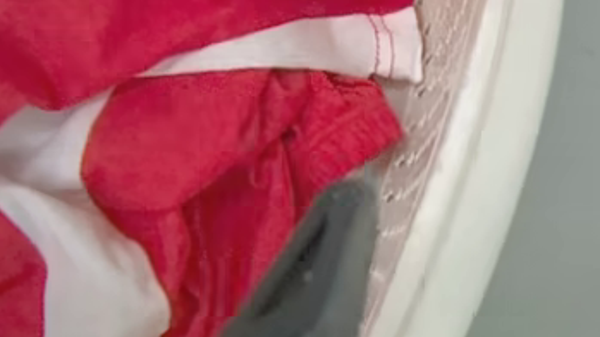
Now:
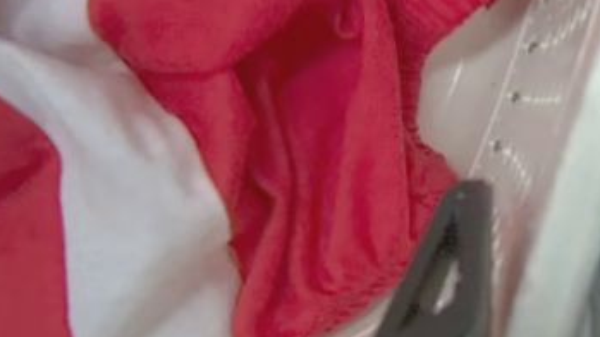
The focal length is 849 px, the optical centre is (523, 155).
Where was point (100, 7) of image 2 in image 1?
[90, 164]
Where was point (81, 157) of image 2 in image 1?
[68, 268]
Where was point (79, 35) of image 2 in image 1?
[72, 183]
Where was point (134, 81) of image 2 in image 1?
[104, 216]
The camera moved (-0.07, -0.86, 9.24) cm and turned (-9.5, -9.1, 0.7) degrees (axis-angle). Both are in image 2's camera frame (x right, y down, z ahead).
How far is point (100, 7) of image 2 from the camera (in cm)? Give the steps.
In image 1: (90, 164)
Lens distortion: small
With the camera's turn undone = (90, 164) rotated by (9.5, 9.1, -0.7) degrees = (244, 30)
Parallax in x = 244 - 100 = 144 px
Pixels from centre = 244 - 523 = -279 px
Depth = (focal length * move right - pixels from centre * move ahead) / parallax = (849 * (-0.07) - (-279) * 9.24) / 144 = (-59.43 - (-2577.96)) / 144 = 2518.53 / 144 = 17.5 cm
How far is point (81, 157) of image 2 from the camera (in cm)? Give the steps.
In image 1: (68, 268)
Lens distortion: small
With the camera's turn undone = (68, 268) rotated by (9.5, 9.1, -0.7) degrees = (233, 128)
Parallax in x = 233 - 81 = 152 px
Pixels from centre = 233 - 523 = -290 px
Depth = (focal length * move right - pixels from centre * move ahead) / parallax = (849 * (-0.07) - (-290) * 9.24) / 152 = (-59.43 - (-2679.6)) / 152 = 2620.17 / 152 = 17.2 cm
